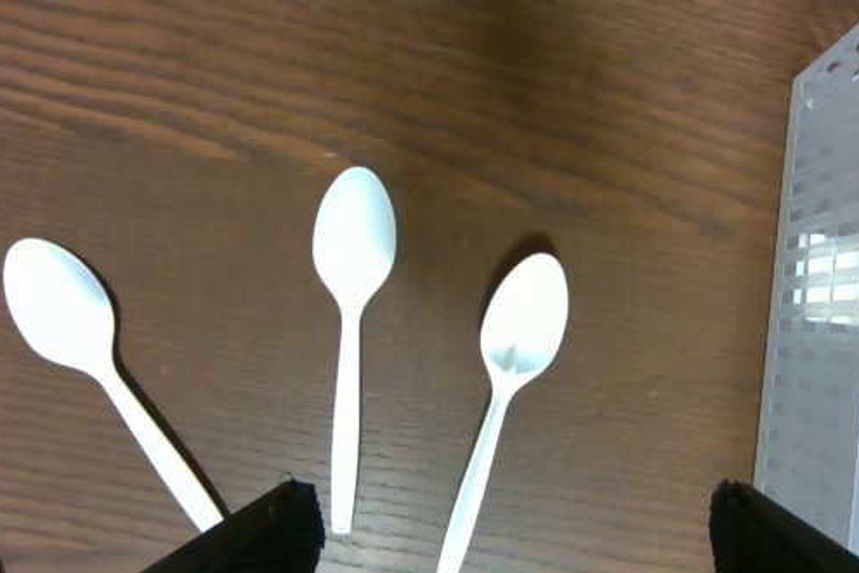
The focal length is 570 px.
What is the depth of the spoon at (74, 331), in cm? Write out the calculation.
True span ≈ 12.8 cm
Edge pixels: (21, 242), (170, 490)
Span in pixels = √((170 - 21)² + (490 - 242)²) = 289 px
Distance from the camera = focal length · true span / span in pixels = 570 · 12.8 / 289 = 25.2 cm
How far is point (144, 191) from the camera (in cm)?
25.4
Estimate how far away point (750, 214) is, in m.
0.292
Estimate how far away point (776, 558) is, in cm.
7.5
